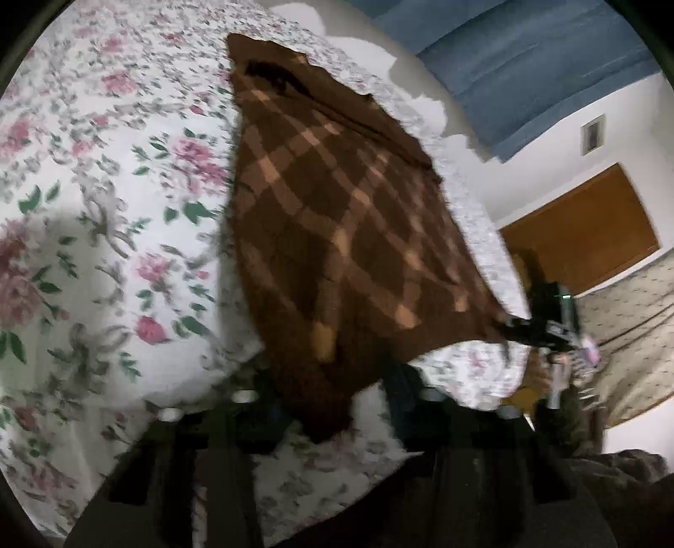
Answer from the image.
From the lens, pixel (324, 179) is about 19.2cm away.
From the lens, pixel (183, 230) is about 10.6cm away.
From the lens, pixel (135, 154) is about 9.4cm away.
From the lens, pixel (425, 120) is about 97.4cm away.
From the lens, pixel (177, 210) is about 10.7cm away.
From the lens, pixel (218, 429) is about 6.2cm away.
